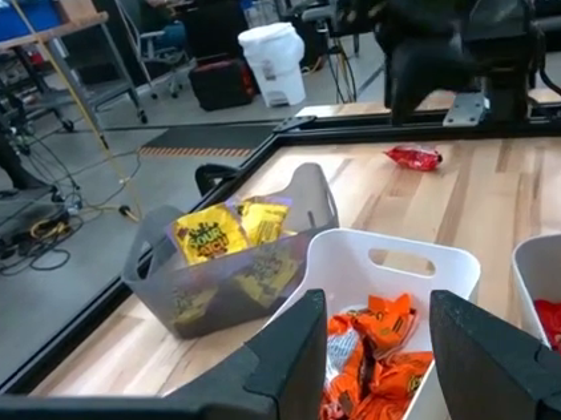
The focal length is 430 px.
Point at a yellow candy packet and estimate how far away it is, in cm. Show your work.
Pixel: (208, 233)
Edge pixels: (177, 245), (240, 223)
Apparent size = √((240 - 177)² + (245 - 223)²) = 67 px
Physical size ≈ 6.6 cm
Distance = focal length · physical size / apparent size = 430 · 6.6 / 67 = 42.4 cm
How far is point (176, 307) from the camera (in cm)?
37.8
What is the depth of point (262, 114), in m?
3.71
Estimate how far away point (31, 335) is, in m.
1.91
